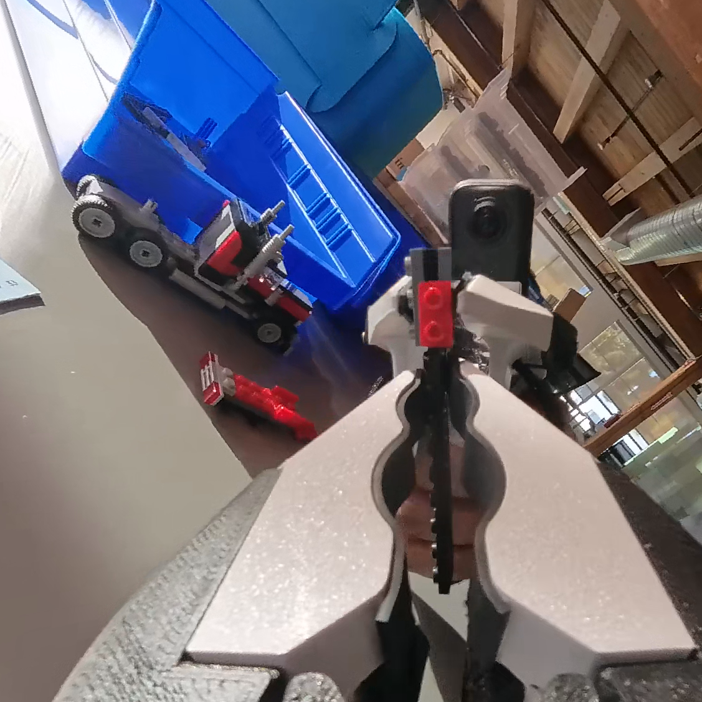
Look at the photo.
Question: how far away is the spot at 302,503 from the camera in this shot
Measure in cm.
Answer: That's 8.7 cm.

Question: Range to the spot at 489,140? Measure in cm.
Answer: Looks like 181.2 cm.

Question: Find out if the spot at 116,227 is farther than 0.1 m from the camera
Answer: yes

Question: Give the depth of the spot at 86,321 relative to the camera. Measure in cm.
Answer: Maybe 23.8 cm.

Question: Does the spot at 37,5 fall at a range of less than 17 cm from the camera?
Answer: no

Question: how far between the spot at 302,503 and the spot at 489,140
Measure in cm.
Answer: Roughly 194.8 cm in a straight line.

